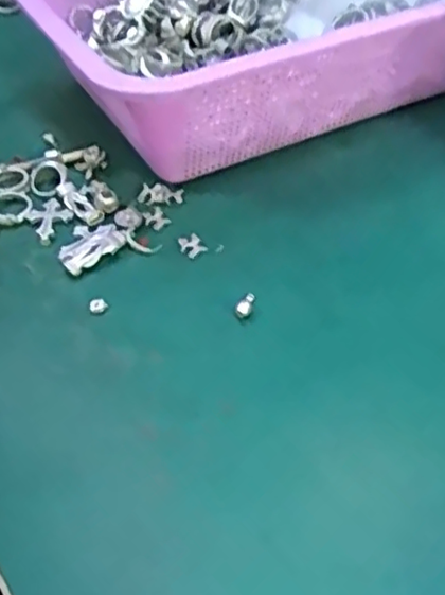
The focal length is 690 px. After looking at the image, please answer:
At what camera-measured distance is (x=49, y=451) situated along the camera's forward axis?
0.288m

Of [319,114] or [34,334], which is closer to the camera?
[34,334]

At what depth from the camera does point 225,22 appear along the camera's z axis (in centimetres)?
48.1

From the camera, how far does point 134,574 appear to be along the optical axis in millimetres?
251

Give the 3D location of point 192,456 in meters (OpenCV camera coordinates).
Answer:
(-0.012, 0.065, 0.285)

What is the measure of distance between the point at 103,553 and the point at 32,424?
0.217 feet

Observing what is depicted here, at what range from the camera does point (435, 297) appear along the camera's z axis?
339mm

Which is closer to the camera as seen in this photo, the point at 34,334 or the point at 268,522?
the point at 268,522

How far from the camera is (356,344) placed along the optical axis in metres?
0.317

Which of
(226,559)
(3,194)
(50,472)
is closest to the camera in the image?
(226,559)

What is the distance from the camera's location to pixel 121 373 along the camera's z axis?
0.314 m

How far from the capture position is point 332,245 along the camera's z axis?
36.9cm

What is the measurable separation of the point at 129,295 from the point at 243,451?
0.104 meters

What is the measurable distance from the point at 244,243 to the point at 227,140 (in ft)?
0.214

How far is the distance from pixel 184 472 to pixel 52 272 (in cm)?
13.6

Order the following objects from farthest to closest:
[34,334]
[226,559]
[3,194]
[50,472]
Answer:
[3,194] → [34,334] → [50,472] → [226,559]

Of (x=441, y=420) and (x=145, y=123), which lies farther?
(x=145, y=123)

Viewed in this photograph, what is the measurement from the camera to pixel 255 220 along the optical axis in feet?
1.259

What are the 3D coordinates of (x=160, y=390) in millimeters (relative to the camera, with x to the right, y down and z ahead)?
(-27, 41, 309)

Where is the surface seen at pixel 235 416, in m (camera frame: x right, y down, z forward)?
(0.006, 0.051, 0.297)

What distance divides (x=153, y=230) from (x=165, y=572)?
0.186m

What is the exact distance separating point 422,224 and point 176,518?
21.2cm

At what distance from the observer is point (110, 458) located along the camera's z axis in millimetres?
285
